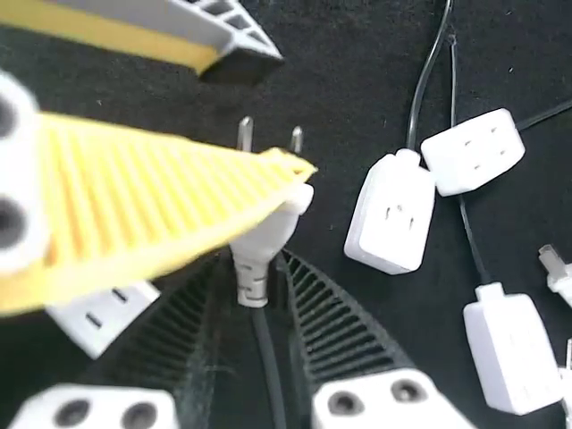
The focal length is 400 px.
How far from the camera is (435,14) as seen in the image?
0.735 feet

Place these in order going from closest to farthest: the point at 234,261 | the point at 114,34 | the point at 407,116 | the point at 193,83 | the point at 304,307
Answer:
the point at 114,34, the point at 304,307, the point at 234,261, the point at 193,83, the point at 407,116

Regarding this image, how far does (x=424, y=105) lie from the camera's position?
0.694 feet

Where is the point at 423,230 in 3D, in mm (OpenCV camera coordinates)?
(61, 9, 177)

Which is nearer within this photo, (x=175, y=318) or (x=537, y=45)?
(x=175, y=318)

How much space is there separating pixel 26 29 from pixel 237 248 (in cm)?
13.6

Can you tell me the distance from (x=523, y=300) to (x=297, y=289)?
13.7 cm

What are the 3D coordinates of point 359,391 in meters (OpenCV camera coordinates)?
(0.014, 0.033, 0.075)

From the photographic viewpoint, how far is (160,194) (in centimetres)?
5.5

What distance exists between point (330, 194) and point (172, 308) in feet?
0.359

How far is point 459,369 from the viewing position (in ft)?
0.629

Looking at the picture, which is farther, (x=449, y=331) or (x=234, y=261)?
(x=449, y=331)

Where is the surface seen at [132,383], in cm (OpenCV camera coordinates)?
(-2.8, 3.3, 7.6)

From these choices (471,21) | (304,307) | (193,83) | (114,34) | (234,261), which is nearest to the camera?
(114,34)

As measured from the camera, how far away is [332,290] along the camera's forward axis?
0.107 metres

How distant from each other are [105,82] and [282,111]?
78 mm

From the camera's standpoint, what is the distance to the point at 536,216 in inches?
8.61

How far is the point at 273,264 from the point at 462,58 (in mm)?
174

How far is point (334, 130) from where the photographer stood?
0.196m

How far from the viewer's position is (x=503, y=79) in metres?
0.229

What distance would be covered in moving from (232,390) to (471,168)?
141 mm

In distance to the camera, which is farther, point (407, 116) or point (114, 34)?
point (407, 116)

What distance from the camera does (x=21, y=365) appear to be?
0.147m
